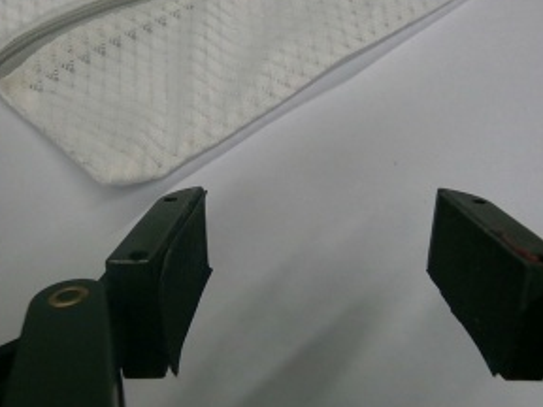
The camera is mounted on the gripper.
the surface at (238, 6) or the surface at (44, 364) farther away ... The surface at (238, 6).
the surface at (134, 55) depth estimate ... 0.166 meters.
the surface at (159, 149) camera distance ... 0.151 meters.
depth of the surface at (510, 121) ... 0.150 meters.
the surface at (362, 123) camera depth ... 0.152 meters.
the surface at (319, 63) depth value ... 0.161 meters.
